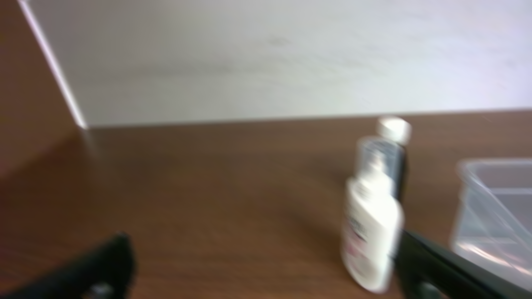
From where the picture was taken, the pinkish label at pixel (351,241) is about 25 centimeters away.
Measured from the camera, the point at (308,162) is 46 centimeters away.
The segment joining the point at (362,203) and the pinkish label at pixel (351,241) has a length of 5 centimeters.
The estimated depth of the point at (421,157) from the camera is 44 centimeters.
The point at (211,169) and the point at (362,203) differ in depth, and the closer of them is the point at (362,203).
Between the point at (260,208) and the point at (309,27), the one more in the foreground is the point at (260,208).
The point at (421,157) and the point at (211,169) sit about 35 centimeters from each other.
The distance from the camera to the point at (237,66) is 58 centimeters.
